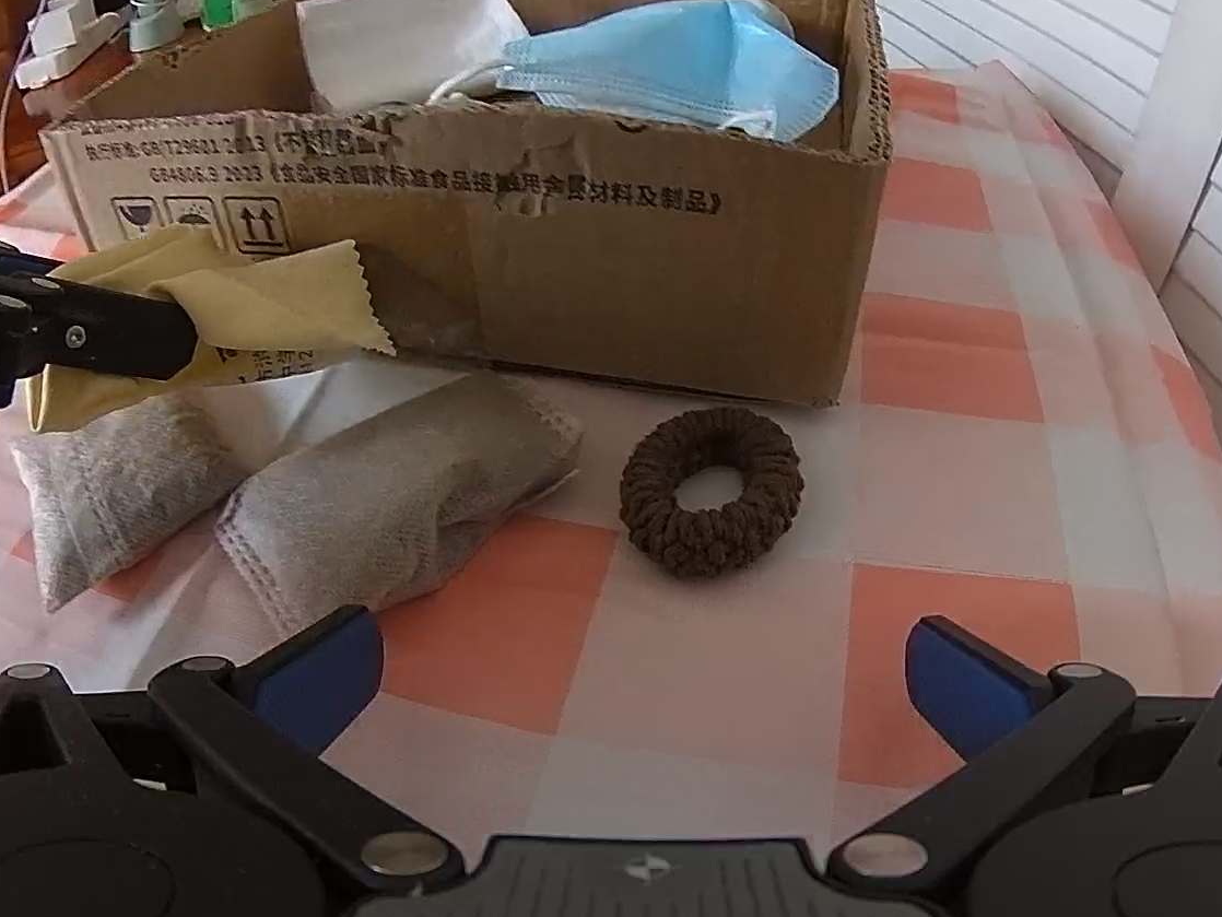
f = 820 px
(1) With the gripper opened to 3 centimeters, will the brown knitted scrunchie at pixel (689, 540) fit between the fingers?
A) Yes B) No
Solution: B
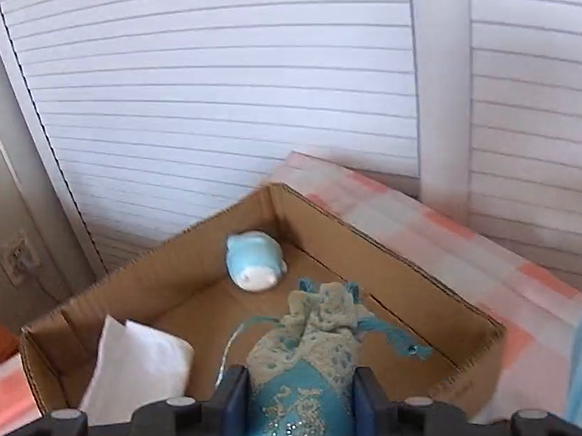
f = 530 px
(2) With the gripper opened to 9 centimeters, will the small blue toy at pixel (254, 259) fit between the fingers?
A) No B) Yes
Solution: B
